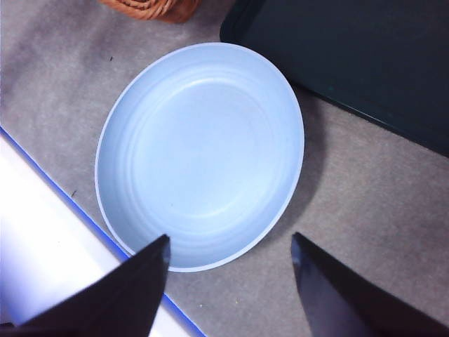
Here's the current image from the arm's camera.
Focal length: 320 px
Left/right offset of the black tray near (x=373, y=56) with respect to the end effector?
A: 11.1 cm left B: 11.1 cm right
B: 11.1 cm right

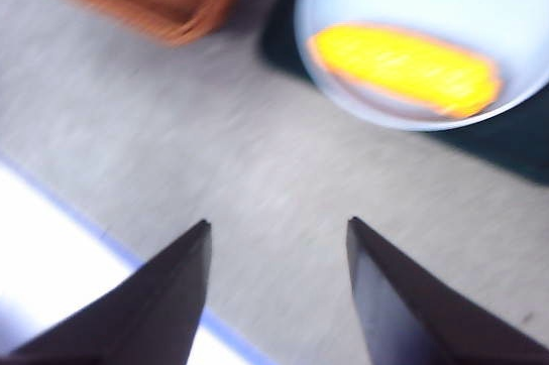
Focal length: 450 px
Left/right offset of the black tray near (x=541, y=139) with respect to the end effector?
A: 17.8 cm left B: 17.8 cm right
B: 17.8 cm right

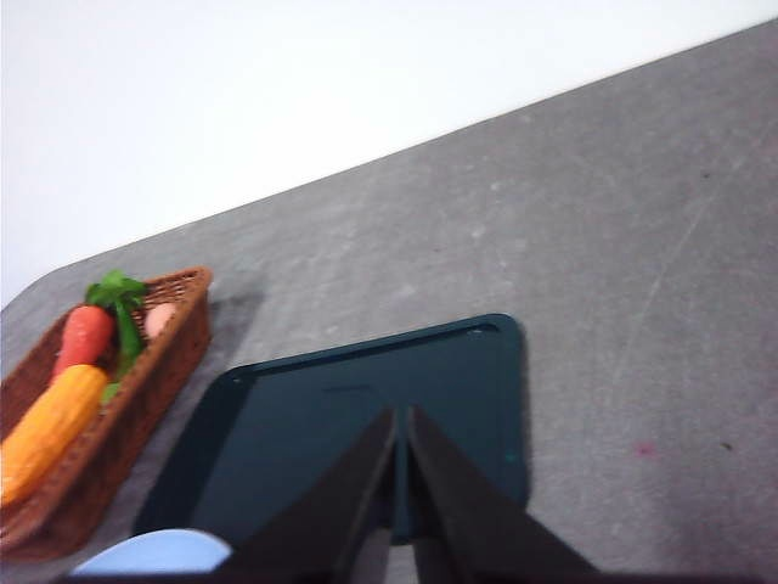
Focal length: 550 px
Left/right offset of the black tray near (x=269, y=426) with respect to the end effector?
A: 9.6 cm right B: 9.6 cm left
B: 9.6 cm left

